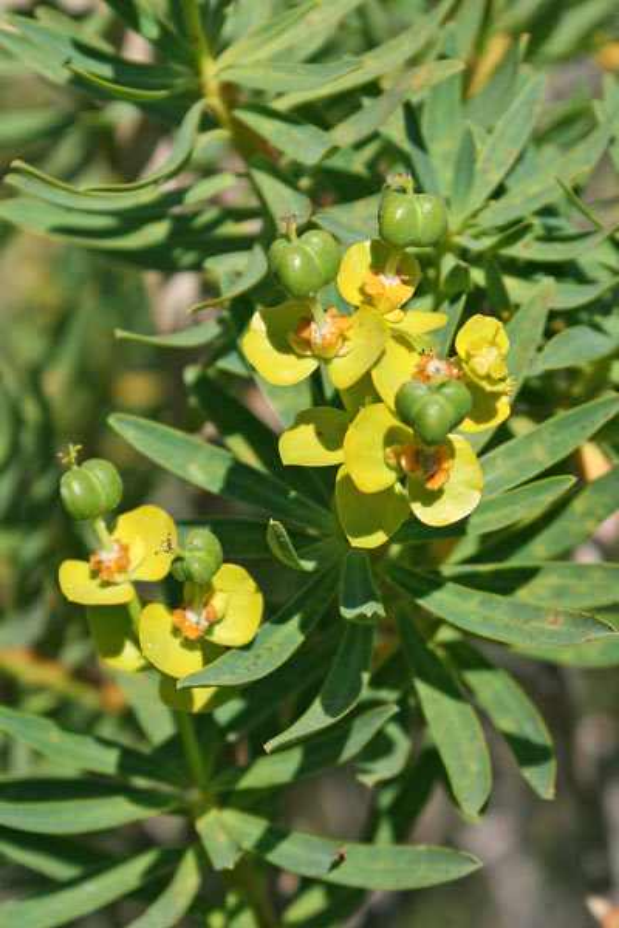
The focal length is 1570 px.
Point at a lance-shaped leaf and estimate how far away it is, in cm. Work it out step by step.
Position in the image: (348, 856)
Endpoints: (234, 837), (472, 871)
Apparent size = sqrt((472 - 234)**2 + (871 - 837)**2) = 240 px
Physical size ~ 2.3 cm
Depth = focal length * physical size / apparent size = 1570 * 2.3 / 240 = 15.0 cm
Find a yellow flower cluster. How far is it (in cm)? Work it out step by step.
Position in the image: (373, 395)
Endpoints: (342, 259), (432, 525)
Apparent size = sqrt((432 - 342)**2 + (525 - 259)**2) = 281 px
Physical size ~ 2.3 cm
Depth = focal length * physical size / apparent size = 1570 * 2.3 / 281 = 12.9 cm
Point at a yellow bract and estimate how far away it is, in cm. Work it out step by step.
Position in the image: (140, 559)
Endpoints: (70, 600), (172, 520)
Apparent size = sqrt((172 - 70)**2 + (600 - 520)**2) = 130 px
Physical size ~ 1.2 cm
Depth = focal length * physical size / apparent size = 1570 * 1.2 / 130 = 14.5 cm
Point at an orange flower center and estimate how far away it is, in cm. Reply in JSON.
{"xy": [421, 463], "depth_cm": 12.6}
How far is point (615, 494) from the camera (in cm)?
15.3
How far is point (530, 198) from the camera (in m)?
0.151
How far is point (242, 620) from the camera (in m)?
0.137
